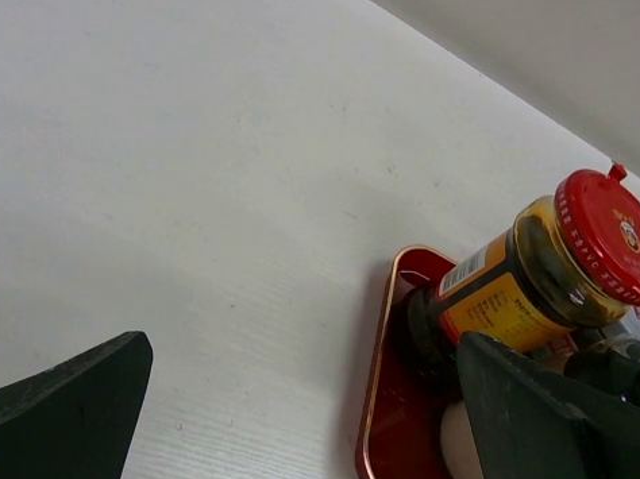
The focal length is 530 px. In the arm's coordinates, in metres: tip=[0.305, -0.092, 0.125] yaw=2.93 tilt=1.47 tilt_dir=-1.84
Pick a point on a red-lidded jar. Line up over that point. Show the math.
Red-lidded jar: pixel (581, 257)
Spot straight below the gripper: (182, 445)
Offset right in the image ≈ 0.115 m
Offset up in the image ≈ 0.057 m
Image right, in the arm's axes = (cos(yaw), sin(yaw)) = (cos(2.93), sin(2.93)) = (-0.978, 0.210)
Image up, in the arm's axes = (-sin(yaw), cos(yaw)) = (-0.210, -0.978)
Move = offset right * image right + offset up * image up = 0.115 * (-0.978, 0.210) + 0.057 * (-0.210, -0.978) = (-0.124, -0.032) m
Goal = tip + move = (0.305, -0.092) + (-0.124, -0.032) = (0.181, -0.124) m
Distance to move = sqrt((-0.124)^2 + (-0.032)^2) = 0.128 m
Already lined up (within 0.02 m)? 0.128 >= 0.02, so no
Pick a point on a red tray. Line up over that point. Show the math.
Red tray: pixel (398, 456)
Spot straight below the gripper: (182, 445)
Offset right in the image ≈ 0.115 m
Offset up in the image ≈ 0.008 m, after correcting for the viewing angle (in raw pixels, the point is below the landing spot)
Image right, in the arm's axes = (cos(yaw), sin(yaw)) = (cos(2.93), sin(2.93)) = (-0.978, 0.210)
Image up, in the arm's axes = (-sin(yaw), cos(yaw)) = (-0.210, -0.978)
Move = offset right * image right + offset up * image up = 0.115 * (-0.978, 0.210) + 0.008 * (-0.210, -0.978) = (-0.114, 0.016) m
Goal = tip + move = (0.305, -0.092) + (-0.114, 0.016) = (0.191, -0.076) m
Distance to move = sqrt((-0.114)^2 + 0.016^2) = 0.115 m
Already lined up (within 0.02 m)? 0.115 >= 0.02, so no
